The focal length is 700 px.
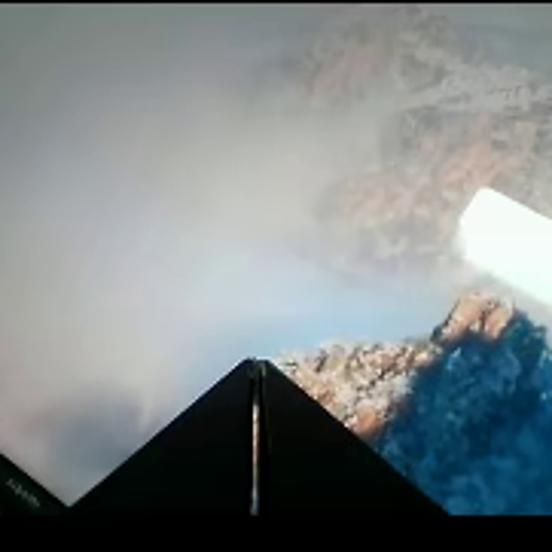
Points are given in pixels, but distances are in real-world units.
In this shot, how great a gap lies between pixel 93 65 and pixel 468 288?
1.082ft

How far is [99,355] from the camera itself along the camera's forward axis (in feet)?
1.57

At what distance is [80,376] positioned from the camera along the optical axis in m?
0.48

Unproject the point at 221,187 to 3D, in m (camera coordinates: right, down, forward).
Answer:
(-0.039, -0.063, 0.500)

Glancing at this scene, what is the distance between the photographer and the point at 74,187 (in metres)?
0.52

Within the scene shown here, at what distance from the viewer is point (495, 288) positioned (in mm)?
454

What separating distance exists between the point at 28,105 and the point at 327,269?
272mm

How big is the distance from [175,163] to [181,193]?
2.4 centimetres

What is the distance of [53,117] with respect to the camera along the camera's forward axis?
538 millimetres

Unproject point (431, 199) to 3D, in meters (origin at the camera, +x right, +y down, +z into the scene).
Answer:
(0.105, -0.051, 0.478)

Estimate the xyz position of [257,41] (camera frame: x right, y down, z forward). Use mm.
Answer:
(-14, -176, 530)

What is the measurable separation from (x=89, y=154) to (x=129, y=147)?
0.03 metres

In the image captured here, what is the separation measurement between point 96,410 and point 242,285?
0.13 m

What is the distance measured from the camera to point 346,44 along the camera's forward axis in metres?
0.52

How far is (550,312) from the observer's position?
446 mm

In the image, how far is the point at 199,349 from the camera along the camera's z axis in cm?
46.9

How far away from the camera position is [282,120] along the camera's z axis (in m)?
0.51

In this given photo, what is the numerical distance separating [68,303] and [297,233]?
0.556 feet
